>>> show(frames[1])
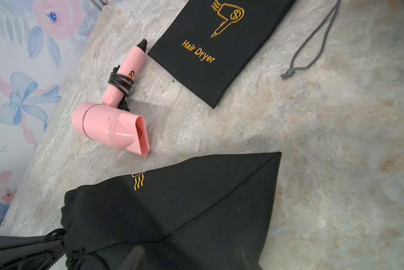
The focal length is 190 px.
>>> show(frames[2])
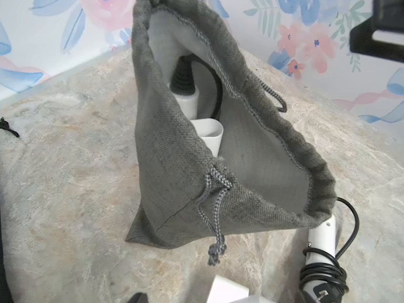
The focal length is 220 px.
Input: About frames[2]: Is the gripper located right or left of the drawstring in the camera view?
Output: right
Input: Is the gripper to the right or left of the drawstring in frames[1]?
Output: left
